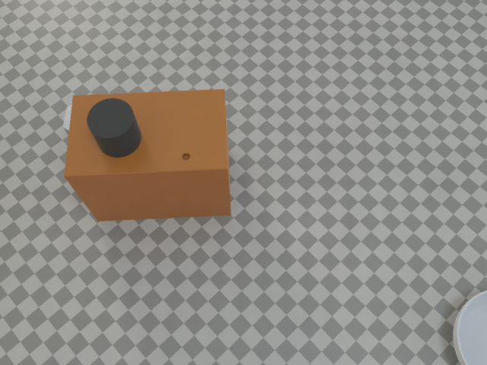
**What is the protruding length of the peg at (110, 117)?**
2.4 centimetres

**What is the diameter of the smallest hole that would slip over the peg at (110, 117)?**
2.7 centimetres

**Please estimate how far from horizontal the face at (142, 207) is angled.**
90°

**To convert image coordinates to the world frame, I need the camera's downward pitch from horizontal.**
65°

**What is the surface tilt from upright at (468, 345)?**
90°

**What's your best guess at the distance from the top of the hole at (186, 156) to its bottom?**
0.3 centimetres

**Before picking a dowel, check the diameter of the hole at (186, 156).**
0.5 centimetres

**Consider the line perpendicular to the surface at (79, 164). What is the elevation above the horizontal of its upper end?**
90°

